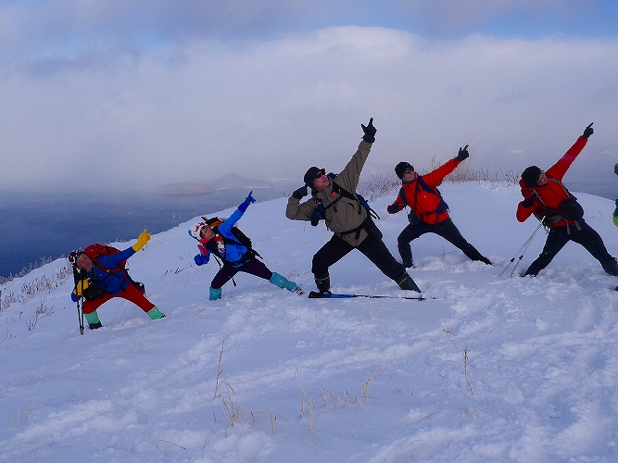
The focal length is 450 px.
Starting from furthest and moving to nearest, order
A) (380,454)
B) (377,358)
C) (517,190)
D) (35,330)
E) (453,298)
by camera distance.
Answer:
(517,190) > (35,330) > (453,298) > (377,358) > (380,454)

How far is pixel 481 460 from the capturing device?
3.16 meters

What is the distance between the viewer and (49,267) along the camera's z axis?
59.5ft

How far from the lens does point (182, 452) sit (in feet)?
11.4

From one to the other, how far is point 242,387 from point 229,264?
3.32 meters

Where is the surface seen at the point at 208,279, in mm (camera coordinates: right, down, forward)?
(-2321, 1099, 10541)

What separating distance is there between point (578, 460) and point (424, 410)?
1100mm

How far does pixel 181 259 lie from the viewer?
13.7 meters

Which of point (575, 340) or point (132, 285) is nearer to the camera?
point (575, 340)

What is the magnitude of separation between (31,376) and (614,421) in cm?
574

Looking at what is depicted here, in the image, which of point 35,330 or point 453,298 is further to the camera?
point 35,330

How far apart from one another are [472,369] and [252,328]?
9.26ft

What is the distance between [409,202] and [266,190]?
30.4 m

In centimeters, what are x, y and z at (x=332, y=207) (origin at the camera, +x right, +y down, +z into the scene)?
(35, -36, 685)

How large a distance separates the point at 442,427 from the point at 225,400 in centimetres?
191

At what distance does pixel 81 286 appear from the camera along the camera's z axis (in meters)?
7.41

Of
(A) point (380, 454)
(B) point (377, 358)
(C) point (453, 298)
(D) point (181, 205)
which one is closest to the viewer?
(A) point (380, 454)

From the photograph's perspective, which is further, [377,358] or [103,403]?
[377,358]

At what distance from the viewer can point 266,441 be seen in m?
3.55

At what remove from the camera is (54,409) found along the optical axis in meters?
4.13

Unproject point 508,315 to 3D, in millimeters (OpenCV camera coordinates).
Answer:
(2533, 1063, 5890)

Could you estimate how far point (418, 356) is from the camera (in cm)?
498

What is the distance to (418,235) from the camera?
829 cm
